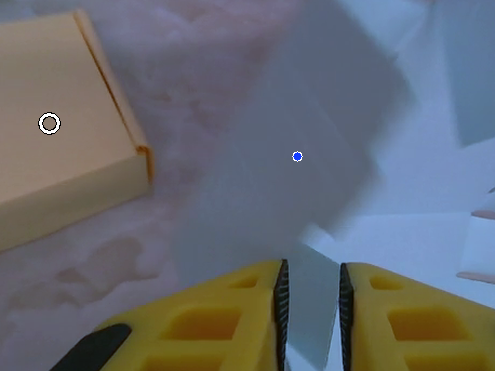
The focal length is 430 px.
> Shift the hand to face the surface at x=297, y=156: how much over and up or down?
left by 4 mm; up by 19 mm
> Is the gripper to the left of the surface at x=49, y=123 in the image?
no
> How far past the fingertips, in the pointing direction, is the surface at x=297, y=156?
22 mm
